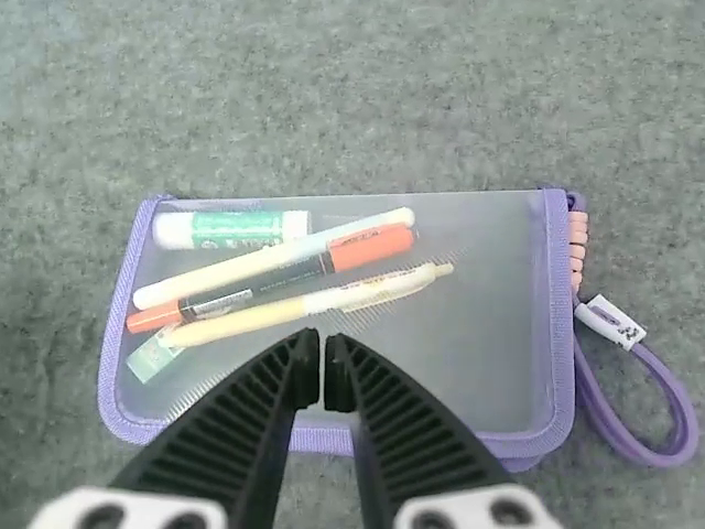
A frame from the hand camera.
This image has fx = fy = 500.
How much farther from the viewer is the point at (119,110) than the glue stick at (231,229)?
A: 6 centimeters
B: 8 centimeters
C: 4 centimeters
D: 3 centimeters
A
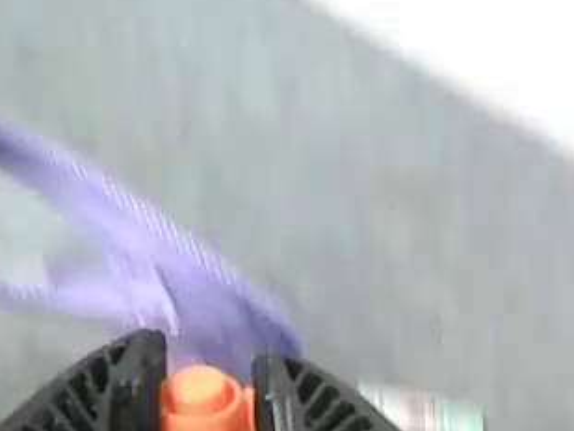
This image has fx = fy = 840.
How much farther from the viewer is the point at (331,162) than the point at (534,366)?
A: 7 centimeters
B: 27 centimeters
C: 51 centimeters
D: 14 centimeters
A
